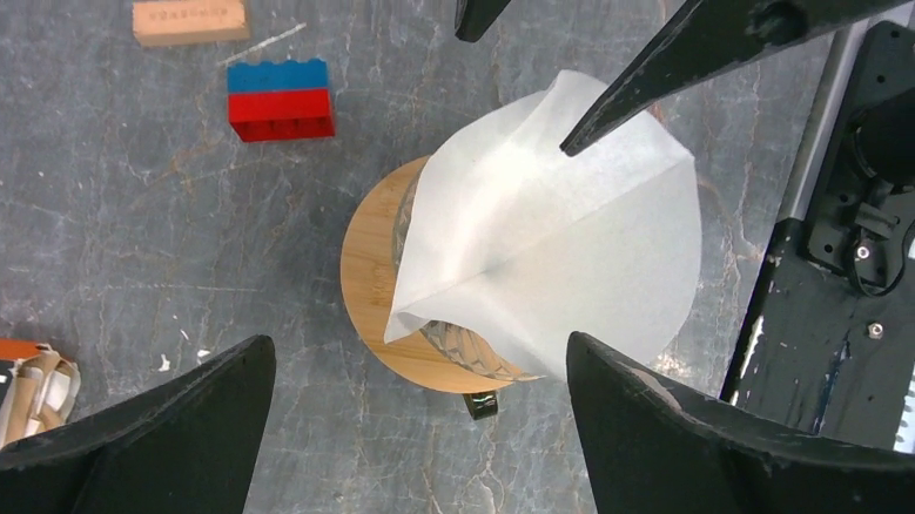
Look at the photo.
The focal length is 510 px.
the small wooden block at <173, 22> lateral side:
Left.
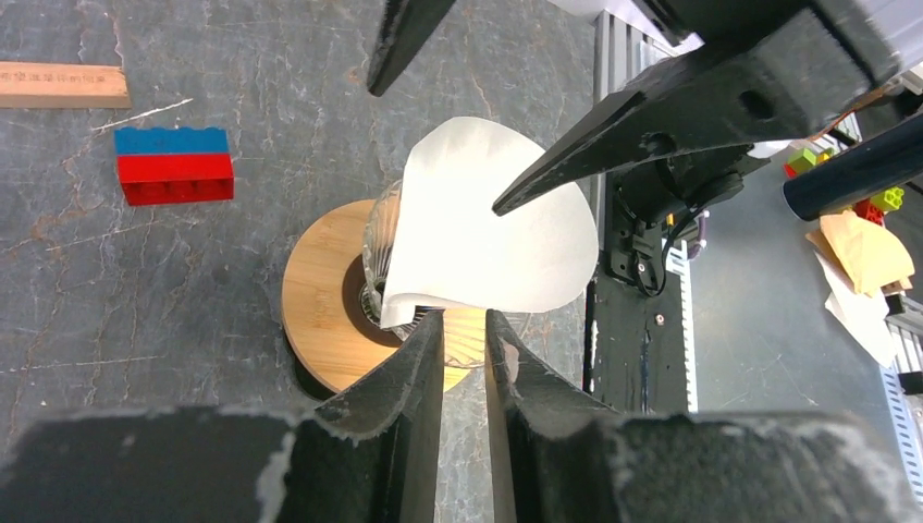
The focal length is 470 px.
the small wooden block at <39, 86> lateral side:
Left.
